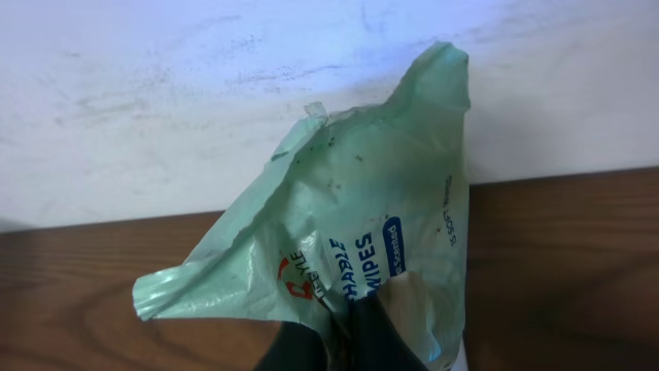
**Question:** Along the viewing direction, how far away is pixel (x=89, y=235) (cm)?
**Answer:** About 37.0 cm

**Question:** How far from the camera would you say pixel (x=575, y=220) is (cm)?
**Answer:** About 24.7 cm

**Question:** Compute the depth of pixel (x=234, y=257) in camera coordinates. (Unit: cm)
**Answer:** About 7.9 cm

**Question:** What's the distance to pixel (x=545, y=273) from the camera position (cm)?
**Answer:** About 23.2 cm

